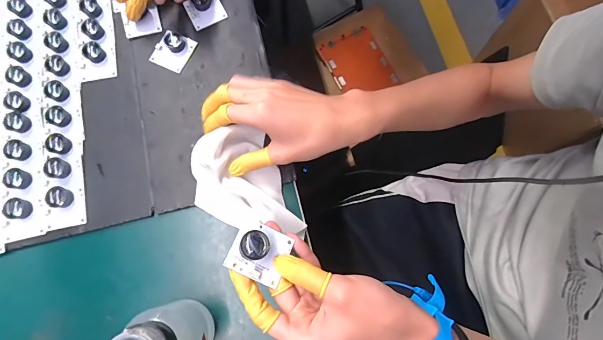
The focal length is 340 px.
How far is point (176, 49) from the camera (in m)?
0.41
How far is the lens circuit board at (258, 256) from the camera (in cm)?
27.4
